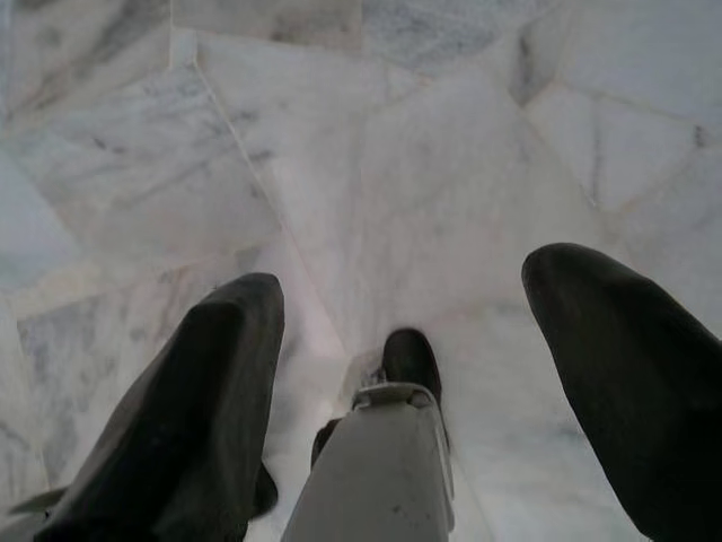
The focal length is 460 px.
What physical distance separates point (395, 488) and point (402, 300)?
1.495 ft

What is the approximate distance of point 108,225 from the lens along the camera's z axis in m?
0.74

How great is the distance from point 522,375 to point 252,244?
1.402ft

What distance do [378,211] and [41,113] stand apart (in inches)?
25.58

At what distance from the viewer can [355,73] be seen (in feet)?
2.21

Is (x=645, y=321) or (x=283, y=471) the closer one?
(x=645, y=321)

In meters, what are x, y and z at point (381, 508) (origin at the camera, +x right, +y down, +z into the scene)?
(0.008, 0.095, 0.176)

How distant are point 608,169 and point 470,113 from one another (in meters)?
0.20

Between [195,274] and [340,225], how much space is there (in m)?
0.24

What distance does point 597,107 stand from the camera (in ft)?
1.99

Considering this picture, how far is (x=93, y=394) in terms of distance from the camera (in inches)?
28.66

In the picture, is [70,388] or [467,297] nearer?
[467,297]

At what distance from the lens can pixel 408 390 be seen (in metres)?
0.38

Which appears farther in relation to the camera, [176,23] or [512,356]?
[176,23]

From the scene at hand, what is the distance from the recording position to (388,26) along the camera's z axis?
668mm

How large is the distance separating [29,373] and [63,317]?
0.11m

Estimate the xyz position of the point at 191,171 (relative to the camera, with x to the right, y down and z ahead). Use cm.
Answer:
(-26.9, -14.7, 71.7)

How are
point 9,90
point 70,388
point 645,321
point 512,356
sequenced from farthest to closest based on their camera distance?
point 9,90
point 70,388
point 512,356
point 645,321

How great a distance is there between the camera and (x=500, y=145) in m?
0.63

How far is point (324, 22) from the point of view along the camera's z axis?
68.6 centimetres

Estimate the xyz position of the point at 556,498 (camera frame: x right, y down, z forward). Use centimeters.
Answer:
(25.3, 30.4, 58.9)

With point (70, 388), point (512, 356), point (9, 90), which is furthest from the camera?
point (9, 90)

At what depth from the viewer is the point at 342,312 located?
656mm
